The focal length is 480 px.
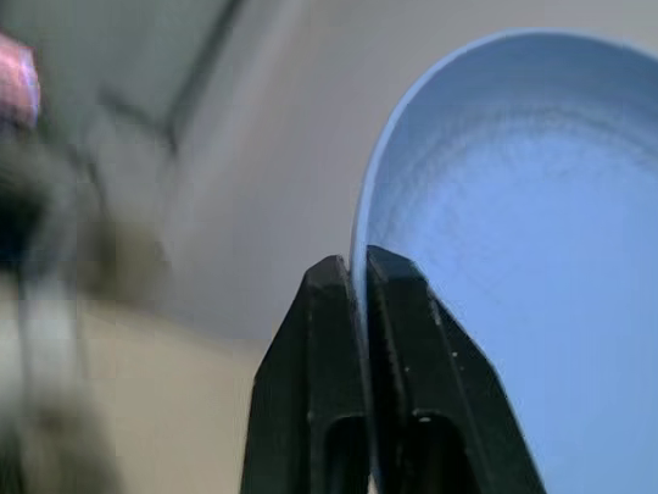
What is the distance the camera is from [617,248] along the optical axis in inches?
5.80

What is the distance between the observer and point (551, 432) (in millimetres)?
121

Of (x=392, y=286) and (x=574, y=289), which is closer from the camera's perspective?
(x=392, y=286)

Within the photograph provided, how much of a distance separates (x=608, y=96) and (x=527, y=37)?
0.136 feet

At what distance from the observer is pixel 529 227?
137 mm

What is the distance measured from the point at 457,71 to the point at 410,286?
0.071 m

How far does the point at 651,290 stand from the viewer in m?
0.146

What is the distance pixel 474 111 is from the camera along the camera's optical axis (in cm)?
13.6

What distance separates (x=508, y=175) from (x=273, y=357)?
9.9 cm

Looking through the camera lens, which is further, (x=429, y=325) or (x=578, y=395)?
(x=578, y=395)

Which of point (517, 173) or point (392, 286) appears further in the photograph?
point (517, 173)

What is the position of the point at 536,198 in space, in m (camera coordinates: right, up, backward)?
(0.060, 0.014, -0.141)

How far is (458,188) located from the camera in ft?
0.434

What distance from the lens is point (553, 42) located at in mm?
138

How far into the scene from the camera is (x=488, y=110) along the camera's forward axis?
138 millimetres

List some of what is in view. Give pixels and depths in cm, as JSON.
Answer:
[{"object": "blue plate", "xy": [529, 254], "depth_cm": 13.4}]

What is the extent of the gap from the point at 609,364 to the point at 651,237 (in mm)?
48

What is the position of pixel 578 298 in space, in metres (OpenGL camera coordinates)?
(0.069, -0.014, -0.136)
